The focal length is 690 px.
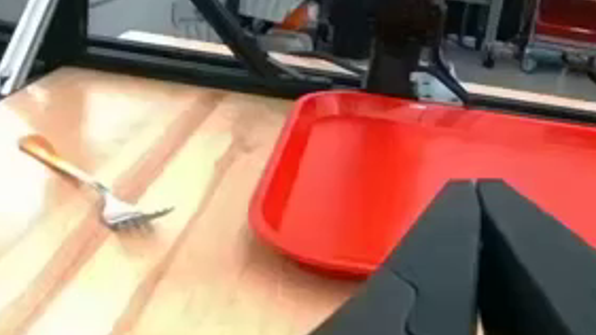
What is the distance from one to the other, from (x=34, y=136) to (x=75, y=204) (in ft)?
0.411

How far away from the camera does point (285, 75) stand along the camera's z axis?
0.755 metres

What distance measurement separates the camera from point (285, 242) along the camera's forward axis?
44.1 centimetres

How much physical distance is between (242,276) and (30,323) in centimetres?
11.6

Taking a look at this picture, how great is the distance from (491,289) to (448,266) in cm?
1.6

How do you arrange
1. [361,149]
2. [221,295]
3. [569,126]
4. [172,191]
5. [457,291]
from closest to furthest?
1. [457,291]
2. [221,295]
3. [172,191]
4. [361,149]
5. [569,126]

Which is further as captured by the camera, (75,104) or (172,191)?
(75,104)

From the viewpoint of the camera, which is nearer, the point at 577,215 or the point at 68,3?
the point at 577,215

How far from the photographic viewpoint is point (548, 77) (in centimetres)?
406.1

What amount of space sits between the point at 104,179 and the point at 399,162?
0.816ft

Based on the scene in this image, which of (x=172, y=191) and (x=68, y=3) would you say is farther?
(x=68, y=3)

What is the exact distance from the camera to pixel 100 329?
38.4 centimetres

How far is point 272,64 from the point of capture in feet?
2.475

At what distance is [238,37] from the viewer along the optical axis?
0.742m

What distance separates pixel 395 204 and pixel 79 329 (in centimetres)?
25.4

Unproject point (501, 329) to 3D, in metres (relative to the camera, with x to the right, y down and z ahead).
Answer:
(0.026, 0.020, 0.086)

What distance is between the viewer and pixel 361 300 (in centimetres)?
6.9

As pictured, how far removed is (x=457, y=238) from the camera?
8.2 cm

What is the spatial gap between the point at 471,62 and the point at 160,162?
3.882 metres

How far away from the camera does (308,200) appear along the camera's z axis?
21.24 inches

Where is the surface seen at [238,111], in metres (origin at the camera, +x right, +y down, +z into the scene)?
(-0.058, -0.058, 0.707)

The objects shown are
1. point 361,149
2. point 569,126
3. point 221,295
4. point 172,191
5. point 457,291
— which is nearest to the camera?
point 457,291

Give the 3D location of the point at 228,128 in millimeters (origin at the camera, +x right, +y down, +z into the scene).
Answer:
(-63, -38, 661)
